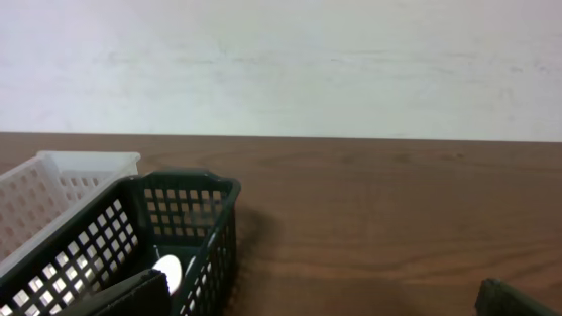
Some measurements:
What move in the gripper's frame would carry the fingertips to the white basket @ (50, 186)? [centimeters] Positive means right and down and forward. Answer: [-30.0, 8.4, 25.0]
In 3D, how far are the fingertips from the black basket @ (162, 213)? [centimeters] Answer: 28.9
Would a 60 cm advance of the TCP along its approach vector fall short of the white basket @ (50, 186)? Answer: no
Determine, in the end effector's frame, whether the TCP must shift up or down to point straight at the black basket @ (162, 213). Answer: down
